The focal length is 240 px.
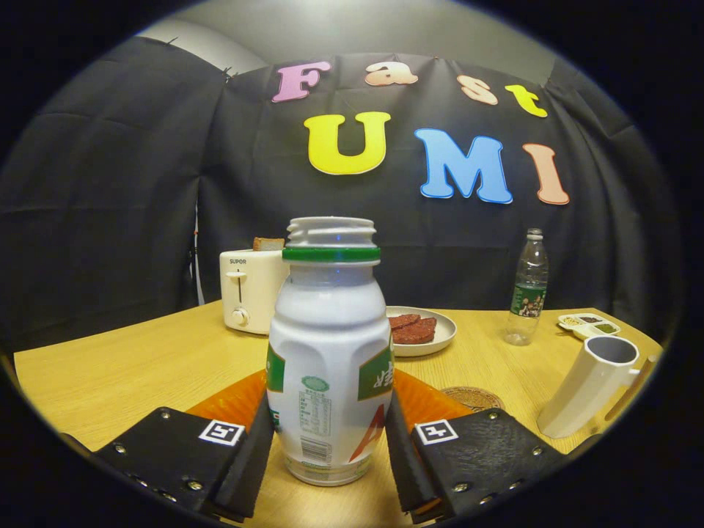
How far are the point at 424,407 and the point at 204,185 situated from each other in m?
1.01

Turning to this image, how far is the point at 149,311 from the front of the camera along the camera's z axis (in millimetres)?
583

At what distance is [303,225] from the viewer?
0.286ft

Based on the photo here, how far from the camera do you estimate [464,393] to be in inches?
7.13

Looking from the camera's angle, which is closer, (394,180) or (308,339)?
(308,339)

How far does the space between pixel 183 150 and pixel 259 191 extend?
15.37 inches

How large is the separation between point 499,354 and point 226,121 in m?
1.21

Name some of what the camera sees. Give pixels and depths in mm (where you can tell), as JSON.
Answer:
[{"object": "round brown woven coaster", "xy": [473, 397], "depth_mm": 171}, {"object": "tall white cup", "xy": [591, 387]}, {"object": "wooden table", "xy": [138, 373]}, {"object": "small divided dish", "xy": [589, 323]}, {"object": "white toaster", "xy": [251, 290], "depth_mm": 346}, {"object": "orange mat", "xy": [232, 401], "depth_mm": 83}]

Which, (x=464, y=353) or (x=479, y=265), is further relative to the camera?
(x=479, y=265)

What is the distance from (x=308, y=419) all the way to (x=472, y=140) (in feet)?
3.18

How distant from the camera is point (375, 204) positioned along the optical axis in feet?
2.46

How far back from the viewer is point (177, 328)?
1.112 feet

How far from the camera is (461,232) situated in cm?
71.5

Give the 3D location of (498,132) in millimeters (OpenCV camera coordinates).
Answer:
(579, -588, 663)

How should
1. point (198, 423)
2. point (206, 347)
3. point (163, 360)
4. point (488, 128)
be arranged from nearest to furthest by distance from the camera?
point (198, 423) → point (163, 360) → point (206, 347) → point (488, 128)

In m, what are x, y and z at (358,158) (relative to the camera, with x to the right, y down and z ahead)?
(0.029, -0.413, 0.752)

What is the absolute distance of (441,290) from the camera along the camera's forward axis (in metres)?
0.73

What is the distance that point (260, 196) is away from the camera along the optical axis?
77.4 centimetres
